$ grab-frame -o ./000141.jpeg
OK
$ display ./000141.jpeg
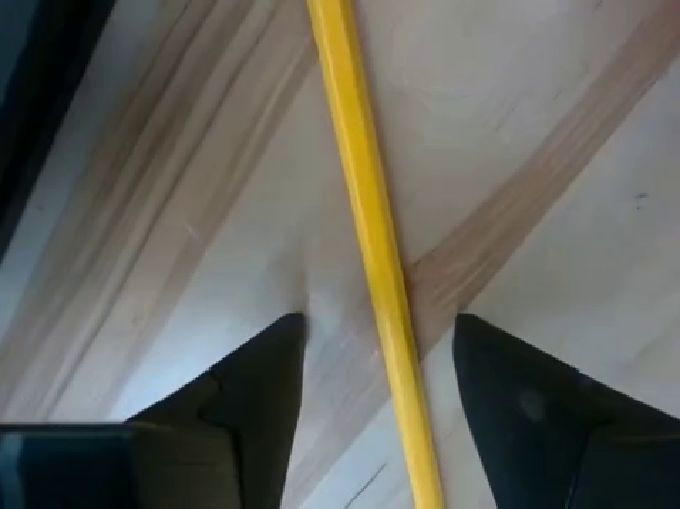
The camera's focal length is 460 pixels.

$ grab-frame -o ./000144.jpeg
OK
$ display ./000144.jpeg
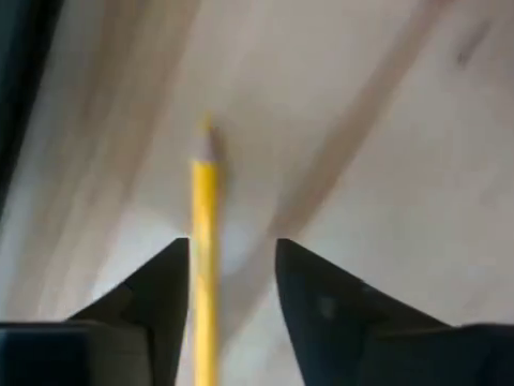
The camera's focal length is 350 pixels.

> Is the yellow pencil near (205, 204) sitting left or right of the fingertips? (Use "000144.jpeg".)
Left
